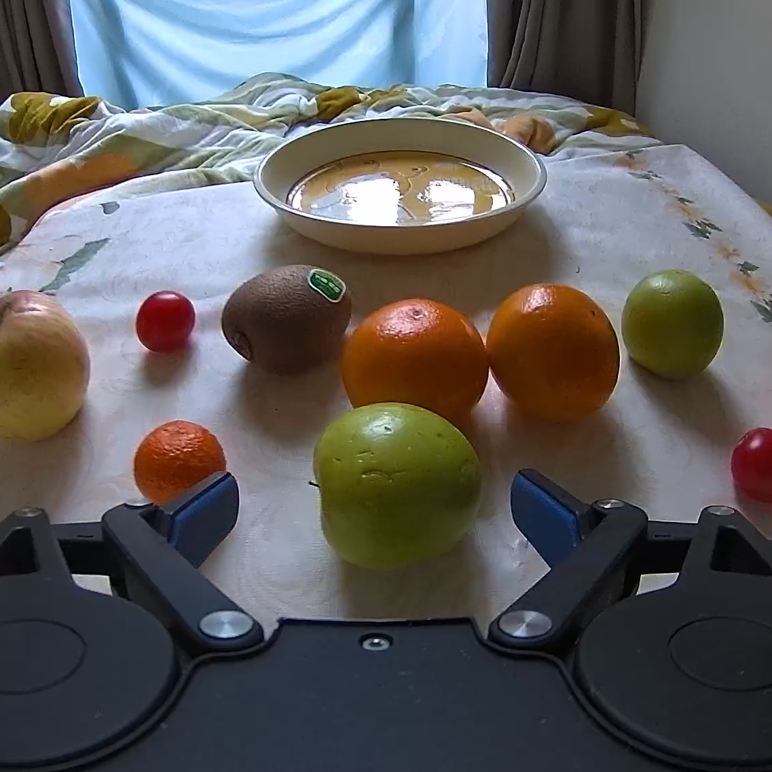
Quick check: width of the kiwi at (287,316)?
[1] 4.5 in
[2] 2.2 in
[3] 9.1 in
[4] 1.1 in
2
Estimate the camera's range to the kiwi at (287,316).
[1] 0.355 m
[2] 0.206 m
2
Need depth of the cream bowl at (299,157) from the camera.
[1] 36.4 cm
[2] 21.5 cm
1
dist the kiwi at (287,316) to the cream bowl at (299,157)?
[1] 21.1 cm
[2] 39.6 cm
1
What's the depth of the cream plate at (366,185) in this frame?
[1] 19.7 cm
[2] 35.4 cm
2
